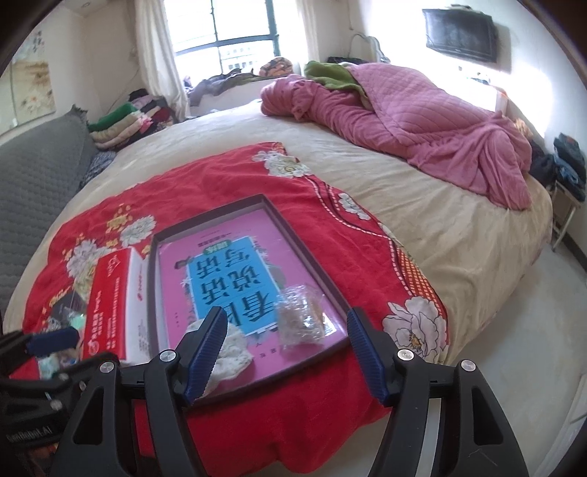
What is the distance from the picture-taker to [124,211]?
518mm

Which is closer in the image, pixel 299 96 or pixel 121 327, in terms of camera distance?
pixel 121 327

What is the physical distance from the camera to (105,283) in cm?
21.8

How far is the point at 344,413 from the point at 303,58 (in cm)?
330.3

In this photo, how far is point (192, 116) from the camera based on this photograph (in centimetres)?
225.4

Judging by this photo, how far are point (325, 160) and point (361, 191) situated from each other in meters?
0.194

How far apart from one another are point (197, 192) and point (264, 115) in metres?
0.853

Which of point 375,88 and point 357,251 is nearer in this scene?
point 357,251

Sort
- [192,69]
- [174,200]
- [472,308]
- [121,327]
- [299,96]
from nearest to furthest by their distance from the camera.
[121,327] → [472,308] → [174,200] → [299,96] → [192,69]

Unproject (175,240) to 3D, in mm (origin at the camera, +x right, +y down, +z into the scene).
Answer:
(-209, -20, 382)

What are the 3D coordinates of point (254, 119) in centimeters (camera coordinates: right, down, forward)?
(-18.7, -71.0, 106.6)

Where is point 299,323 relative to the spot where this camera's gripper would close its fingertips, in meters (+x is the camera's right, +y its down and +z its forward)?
(0.009, 0.035, 0.088)

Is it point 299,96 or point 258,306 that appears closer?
point 258,306

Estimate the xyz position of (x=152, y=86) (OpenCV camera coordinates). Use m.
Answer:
(-1.542, -1.854, 1.694)

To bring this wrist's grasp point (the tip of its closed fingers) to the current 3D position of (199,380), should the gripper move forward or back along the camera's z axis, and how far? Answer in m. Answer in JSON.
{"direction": "back", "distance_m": 0.059}

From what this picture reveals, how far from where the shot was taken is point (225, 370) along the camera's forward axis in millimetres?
182

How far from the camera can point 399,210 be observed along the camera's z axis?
382 millimetres

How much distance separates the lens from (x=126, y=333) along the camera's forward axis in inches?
7.10

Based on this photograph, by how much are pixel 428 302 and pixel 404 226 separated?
0.151 meters

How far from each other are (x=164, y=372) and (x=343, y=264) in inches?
10.30

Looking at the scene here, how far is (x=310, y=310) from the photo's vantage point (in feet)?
0.730

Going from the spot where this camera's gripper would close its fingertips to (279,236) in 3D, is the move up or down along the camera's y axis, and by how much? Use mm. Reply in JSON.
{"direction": "up", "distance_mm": 60}

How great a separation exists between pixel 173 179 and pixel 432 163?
732 mm

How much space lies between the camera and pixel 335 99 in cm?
74.3

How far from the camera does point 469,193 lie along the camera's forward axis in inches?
16.80

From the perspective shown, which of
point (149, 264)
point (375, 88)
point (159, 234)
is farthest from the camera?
point (375, 88)

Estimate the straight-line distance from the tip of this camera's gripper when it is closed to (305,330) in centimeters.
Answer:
9.3
